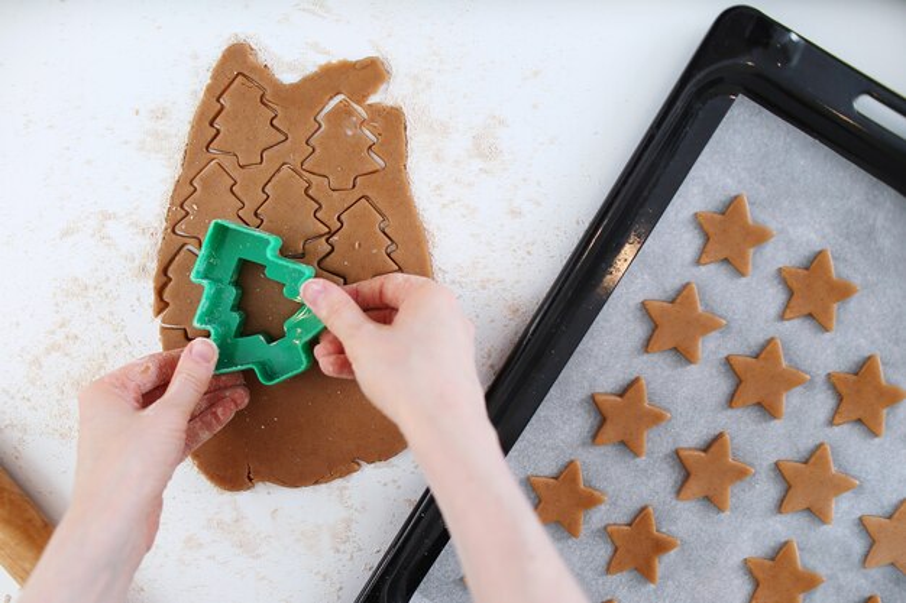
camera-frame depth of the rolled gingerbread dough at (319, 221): 793 mm.
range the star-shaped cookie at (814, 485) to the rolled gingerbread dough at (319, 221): 414 mm.
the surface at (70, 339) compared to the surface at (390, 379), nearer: The surface at (390, 379).
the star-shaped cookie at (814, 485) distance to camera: 791 mm.
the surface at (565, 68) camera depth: 792 mm.
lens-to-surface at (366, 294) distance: 747 mm.
